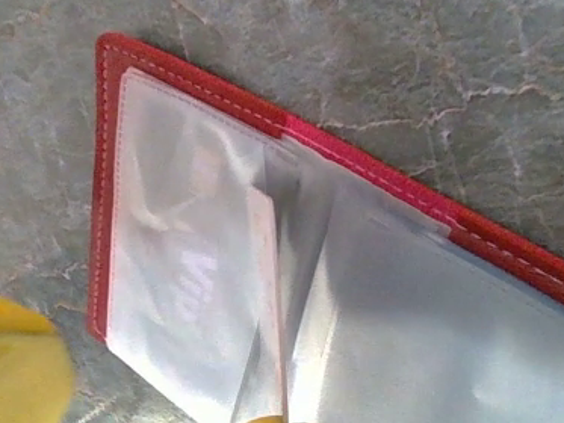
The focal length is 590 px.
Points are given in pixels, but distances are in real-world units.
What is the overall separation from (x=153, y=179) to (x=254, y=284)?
0.039 metres

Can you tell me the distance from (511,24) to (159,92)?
0.272 feet

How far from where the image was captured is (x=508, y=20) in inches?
3.68

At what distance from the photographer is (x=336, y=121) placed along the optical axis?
0.121m

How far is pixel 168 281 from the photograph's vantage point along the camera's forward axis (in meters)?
0.165

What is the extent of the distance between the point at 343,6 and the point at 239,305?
76 millimetres

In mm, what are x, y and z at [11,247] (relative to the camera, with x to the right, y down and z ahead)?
(-111, 15, 244)

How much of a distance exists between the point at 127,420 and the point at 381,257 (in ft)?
0.508

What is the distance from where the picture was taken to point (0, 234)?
0.247 metres

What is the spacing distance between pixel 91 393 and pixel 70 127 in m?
0.117

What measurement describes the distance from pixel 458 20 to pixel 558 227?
0.039m

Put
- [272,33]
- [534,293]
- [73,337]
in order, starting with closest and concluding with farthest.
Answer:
[534,293]
[272,33]
[73,337]

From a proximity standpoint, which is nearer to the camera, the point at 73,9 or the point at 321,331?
the point at 321,331

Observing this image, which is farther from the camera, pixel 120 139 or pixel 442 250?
pixel 120 139

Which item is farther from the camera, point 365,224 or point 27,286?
point 27,286

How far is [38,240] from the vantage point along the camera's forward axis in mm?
226

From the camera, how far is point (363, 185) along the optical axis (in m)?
0.118

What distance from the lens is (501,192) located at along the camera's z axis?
103 millimetres

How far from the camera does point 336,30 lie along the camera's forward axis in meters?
0.114

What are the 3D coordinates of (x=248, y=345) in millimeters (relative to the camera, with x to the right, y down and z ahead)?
(-8, 34, 151)

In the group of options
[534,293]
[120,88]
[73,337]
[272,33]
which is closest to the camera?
[534,293]

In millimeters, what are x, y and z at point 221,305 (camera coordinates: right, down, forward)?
(-16, 25, 154)

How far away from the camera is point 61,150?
193 mm
